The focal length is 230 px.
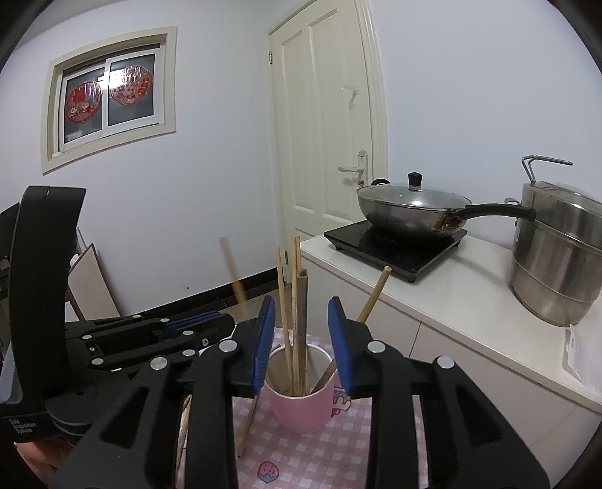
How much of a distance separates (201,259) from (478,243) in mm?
1611

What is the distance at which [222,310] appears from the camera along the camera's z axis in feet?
5.243

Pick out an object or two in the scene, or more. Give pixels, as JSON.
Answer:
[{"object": "checked tablecloth", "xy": [301, 451]}]

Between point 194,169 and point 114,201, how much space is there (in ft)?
1.921

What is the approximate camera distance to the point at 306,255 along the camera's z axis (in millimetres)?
616

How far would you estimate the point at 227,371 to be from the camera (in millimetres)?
66

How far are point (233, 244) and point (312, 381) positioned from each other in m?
1.516

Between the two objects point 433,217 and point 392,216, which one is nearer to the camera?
point 433,217

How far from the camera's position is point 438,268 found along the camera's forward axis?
18.45 inches

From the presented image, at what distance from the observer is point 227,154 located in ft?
4.768

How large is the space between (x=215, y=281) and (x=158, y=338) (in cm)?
165.1

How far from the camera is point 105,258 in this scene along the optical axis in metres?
1.152

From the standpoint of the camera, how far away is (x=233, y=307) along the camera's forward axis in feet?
5.376

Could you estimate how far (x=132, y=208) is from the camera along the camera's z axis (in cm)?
120.4

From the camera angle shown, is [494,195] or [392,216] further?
[494,195]

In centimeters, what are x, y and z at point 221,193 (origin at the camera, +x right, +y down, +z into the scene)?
(-53.6, -35.6, 151.6)

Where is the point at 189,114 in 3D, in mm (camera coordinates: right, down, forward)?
(-720, -860, 1228)

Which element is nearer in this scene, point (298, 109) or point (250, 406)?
point (250, 406)
